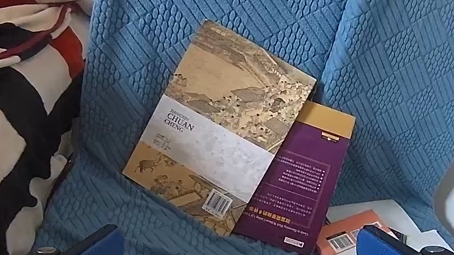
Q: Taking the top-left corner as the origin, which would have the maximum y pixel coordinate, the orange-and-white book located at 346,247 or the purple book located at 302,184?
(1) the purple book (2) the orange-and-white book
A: 2
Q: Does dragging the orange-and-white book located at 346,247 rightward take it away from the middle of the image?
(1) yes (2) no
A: 1
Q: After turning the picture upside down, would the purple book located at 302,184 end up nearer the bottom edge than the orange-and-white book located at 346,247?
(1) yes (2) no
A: 1
